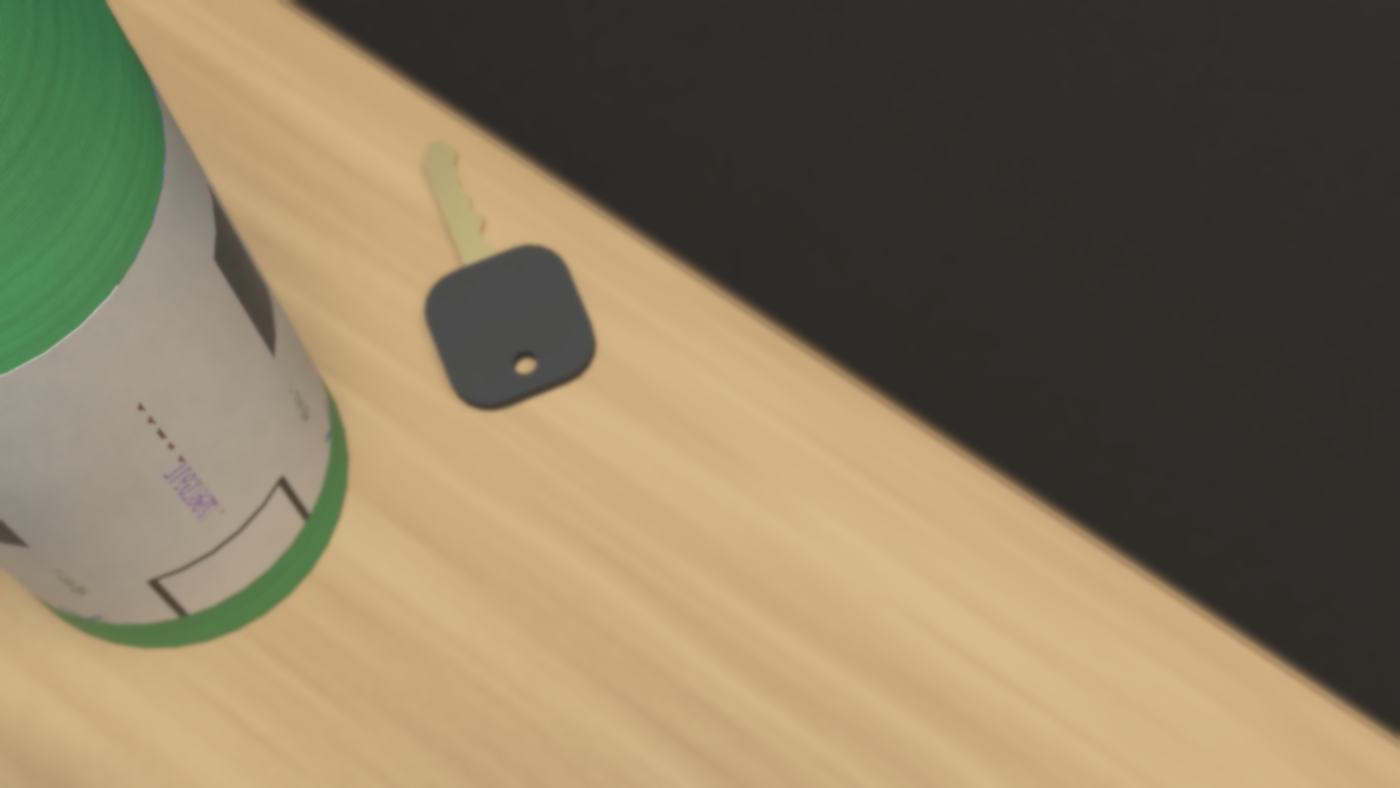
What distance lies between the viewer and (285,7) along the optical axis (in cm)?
43.8

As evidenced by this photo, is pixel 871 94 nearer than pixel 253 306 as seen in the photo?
No

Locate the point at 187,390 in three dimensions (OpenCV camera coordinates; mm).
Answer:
(-68, 0, 325)

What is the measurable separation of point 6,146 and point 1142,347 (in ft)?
1.860

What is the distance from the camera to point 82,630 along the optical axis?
1.293 ft

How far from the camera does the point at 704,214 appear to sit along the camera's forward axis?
0.961 meters

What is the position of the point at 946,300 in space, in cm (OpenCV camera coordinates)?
(8.8, -3.3, 86.8)

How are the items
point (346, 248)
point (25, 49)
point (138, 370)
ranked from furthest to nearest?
point (346, 248) > point (138, 370) > point (25, 49)

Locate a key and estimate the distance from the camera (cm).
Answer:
(502,308), 40.9 cm

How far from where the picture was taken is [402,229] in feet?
1.376

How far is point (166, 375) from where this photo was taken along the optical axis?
31.7cm

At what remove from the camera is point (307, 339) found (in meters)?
0.413

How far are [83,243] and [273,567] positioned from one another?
0.111 metres

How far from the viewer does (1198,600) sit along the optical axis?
3.130 feet

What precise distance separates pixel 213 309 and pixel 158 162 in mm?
31

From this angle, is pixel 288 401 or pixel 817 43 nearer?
pixel 288 401

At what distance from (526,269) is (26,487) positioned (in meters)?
0.112

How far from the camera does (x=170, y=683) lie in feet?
1.288
